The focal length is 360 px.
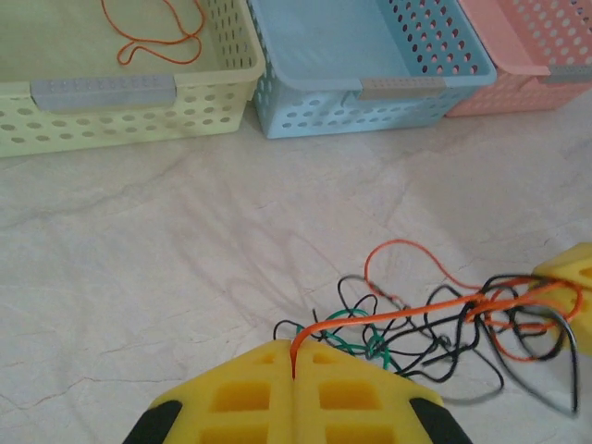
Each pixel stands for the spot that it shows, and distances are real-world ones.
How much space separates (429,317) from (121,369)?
23.9 centimetres

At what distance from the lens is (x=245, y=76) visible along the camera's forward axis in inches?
9.62

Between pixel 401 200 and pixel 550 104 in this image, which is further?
pixel 550 104

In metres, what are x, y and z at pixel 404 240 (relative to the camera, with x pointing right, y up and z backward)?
(0.103, -0.016, -0.328)

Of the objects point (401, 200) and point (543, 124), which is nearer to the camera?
point (401, 200)

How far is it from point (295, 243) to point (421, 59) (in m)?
0.262

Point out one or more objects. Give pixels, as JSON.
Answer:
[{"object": "green strand", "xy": [357, 347]}, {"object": "orange cable", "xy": [388, 317]}]

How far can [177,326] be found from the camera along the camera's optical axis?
0.831ft

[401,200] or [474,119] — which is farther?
[474,119]

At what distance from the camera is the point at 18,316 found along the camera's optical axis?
0.757 feet

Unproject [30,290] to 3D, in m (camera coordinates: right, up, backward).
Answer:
(-0.173, -0.045, -0.238)

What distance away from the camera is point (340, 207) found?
0.324 metres

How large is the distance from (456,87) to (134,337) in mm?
314

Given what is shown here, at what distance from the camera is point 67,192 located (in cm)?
26.8

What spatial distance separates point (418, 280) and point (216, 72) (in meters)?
0.233

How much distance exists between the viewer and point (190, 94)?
0.250 m

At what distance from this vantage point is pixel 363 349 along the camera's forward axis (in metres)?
0.280

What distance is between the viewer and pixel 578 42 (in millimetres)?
437
